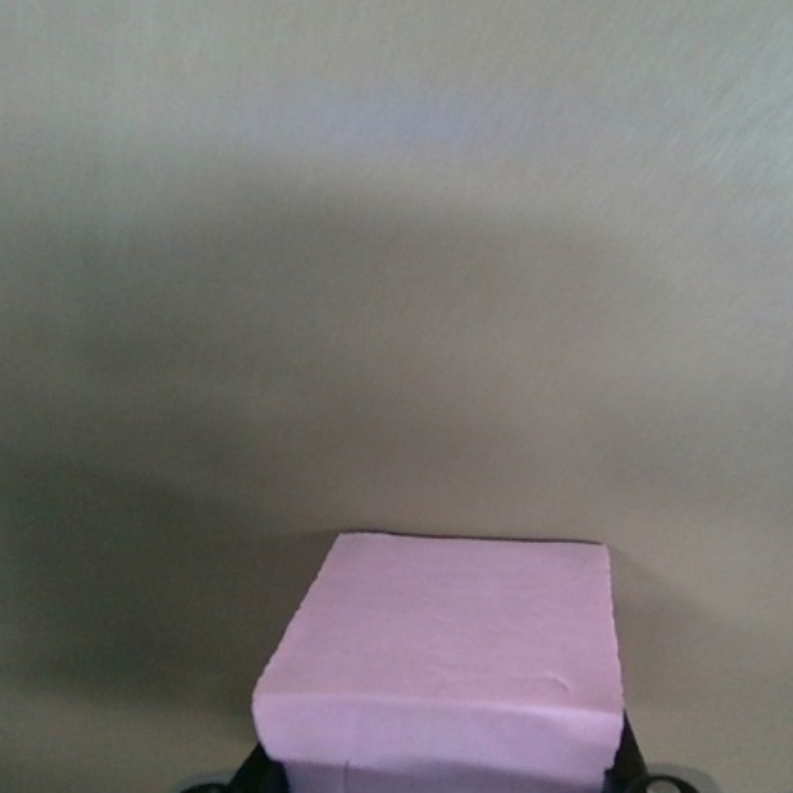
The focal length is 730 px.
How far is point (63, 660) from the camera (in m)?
0.191
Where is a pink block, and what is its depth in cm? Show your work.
Pixel: (437, 705)
Edges: (257, 719), (620, 719)
Size in the image = 620 - 257 = 363 px
True size: about 5.9 cm
Depth = focal length * true size / size in the image = 730 * 5.9 / 363 = 11.9 cm
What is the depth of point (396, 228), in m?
0.150
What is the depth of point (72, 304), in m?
0.160
